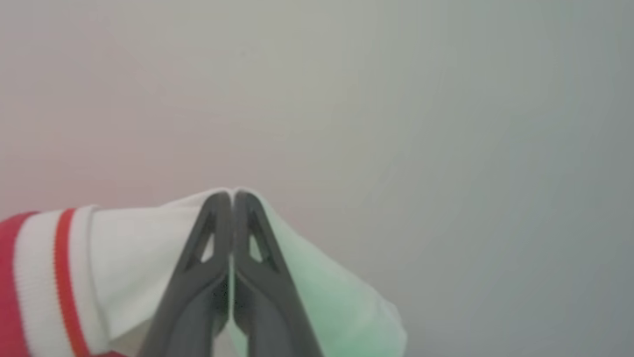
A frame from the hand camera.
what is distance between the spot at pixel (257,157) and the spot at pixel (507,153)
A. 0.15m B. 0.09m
A
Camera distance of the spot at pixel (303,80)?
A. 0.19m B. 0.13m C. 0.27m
C
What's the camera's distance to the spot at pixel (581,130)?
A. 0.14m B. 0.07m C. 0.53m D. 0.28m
D
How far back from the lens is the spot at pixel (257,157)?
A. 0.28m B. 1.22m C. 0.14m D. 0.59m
A
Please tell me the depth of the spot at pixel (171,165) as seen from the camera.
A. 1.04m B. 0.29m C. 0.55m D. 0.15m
B
